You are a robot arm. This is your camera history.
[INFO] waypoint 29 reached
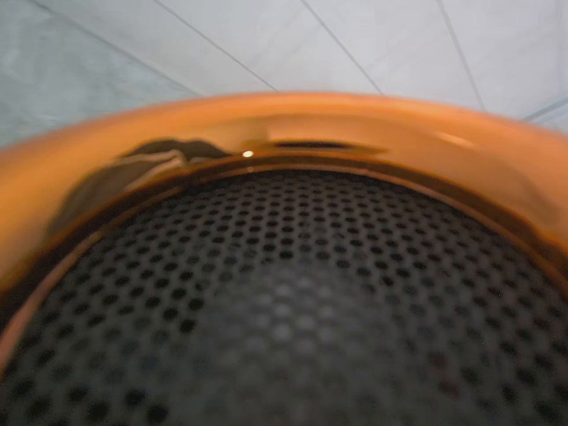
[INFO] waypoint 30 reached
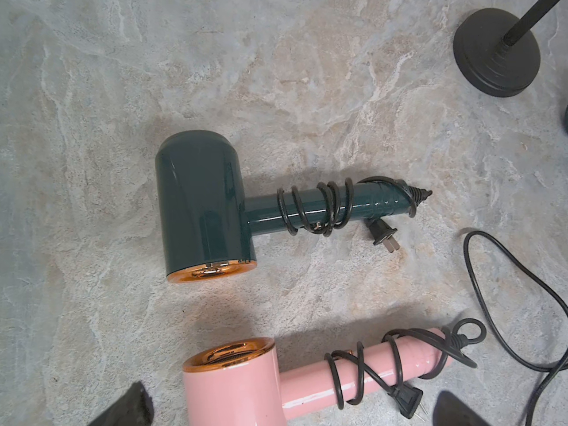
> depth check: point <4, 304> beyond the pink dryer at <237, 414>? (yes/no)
yes
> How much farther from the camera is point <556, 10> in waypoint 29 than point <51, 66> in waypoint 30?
16.4 cm
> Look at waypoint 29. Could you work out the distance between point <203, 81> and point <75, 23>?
16.5 cm
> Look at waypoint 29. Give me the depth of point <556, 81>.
60.1 cm
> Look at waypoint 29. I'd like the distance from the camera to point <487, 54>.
53.3 cm
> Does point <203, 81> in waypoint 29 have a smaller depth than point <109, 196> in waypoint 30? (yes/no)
no
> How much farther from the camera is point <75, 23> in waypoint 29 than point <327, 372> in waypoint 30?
12.0 cm
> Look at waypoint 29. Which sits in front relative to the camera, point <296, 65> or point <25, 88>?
point <25, 88>
